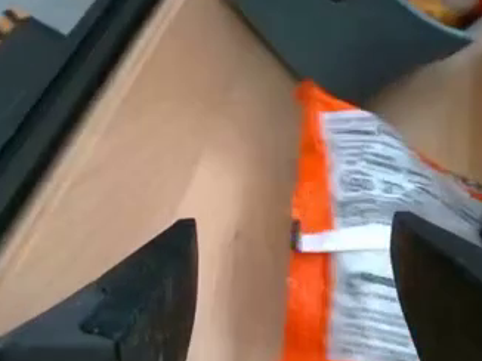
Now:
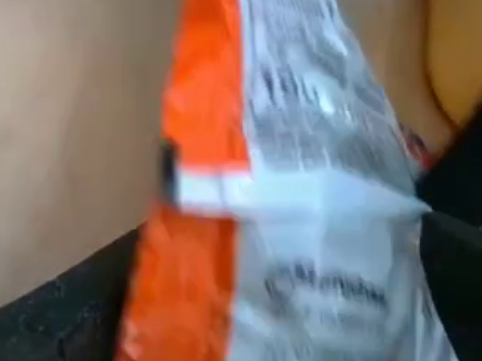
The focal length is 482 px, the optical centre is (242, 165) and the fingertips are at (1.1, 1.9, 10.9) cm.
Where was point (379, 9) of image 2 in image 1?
[459, 78]
